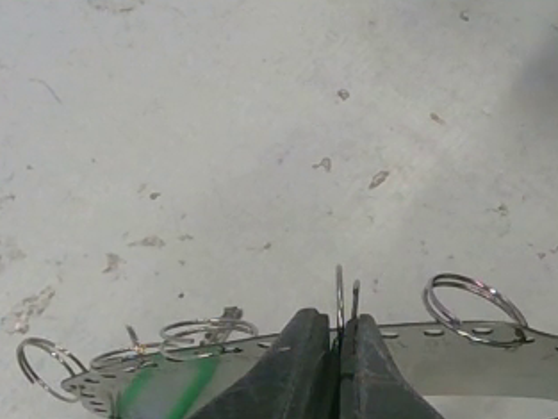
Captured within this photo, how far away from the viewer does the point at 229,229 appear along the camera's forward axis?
315 millimetres

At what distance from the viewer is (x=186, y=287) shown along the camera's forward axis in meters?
0.303

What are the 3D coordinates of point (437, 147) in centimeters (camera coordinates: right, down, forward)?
(7.0, -2.7, 33.6)

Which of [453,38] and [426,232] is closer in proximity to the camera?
[426,232]

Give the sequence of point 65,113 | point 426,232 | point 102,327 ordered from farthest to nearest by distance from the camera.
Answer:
1. point 65,113
2. point 426,232
3. point 102,327

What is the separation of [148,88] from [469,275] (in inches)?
6.26

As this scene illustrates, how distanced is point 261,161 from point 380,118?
0.188ft

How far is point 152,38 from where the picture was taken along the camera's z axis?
0.356 metres

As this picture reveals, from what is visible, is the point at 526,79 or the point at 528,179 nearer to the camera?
the point at 528,179

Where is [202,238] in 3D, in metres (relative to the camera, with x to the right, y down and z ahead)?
(-0.029, 0.012, 0.313)

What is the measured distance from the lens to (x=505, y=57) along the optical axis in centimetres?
36.0

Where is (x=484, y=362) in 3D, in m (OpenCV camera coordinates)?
(0.048, 0.036, 0.174)

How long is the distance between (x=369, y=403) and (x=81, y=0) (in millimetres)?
312

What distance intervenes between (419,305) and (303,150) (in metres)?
0.083

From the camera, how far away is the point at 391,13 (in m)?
0.369

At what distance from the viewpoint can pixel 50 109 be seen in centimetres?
33.8

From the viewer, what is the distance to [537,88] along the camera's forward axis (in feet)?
1.155

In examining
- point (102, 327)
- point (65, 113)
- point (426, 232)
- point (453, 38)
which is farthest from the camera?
point (453, 38)

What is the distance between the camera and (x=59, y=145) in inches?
12.98

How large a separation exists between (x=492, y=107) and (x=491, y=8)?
0.059 meters

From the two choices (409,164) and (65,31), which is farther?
(65,31)

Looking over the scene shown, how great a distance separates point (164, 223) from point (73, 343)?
5.8cm

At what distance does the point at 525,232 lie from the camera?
31.8 centimetres
